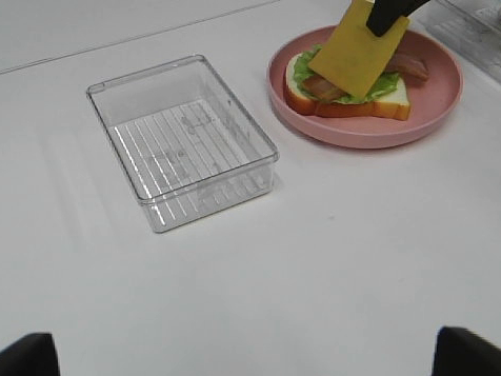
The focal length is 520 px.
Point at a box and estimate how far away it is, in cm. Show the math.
Position in the image: (196, 155)
Endpoints: (122, 165), (244, 108)
Size in pixels = √((244 - 122)² + (165 - 108)²) = 135 px
True size ≈ 13.7 cm
Distance from the camera = focal length × true size / size in pixels = 520 × 13.7 / 135 = 52.8 cm
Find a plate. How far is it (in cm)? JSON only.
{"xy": [434, 97], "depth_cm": 57.2}
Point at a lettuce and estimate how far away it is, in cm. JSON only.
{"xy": [385, 84], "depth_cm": 55.3}
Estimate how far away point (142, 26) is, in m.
0.72
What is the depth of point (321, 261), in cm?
44.5
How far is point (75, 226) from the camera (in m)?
0.48
